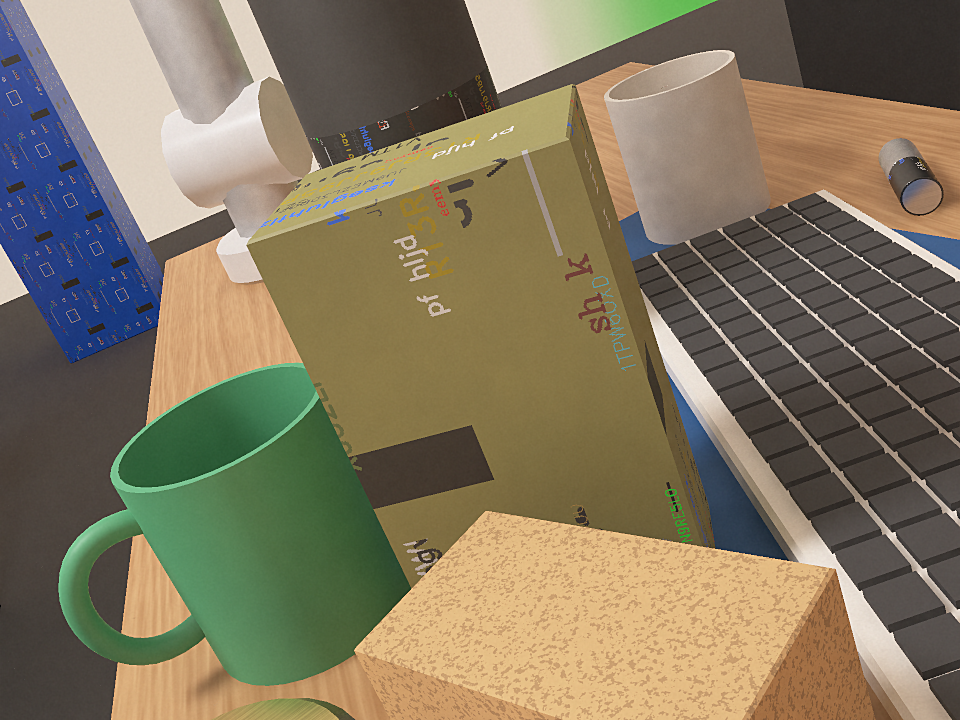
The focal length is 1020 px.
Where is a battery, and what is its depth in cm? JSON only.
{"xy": [910, 177], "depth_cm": 52.7}
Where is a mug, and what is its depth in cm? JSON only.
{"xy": [688, 146], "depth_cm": 57.9}
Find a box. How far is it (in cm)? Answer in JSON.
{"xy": [484, 334], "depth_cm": 28.4}
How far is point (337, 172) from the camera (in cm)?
31.9
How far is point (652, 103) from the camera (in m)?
0.572
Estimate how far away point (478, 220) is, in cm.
26.9
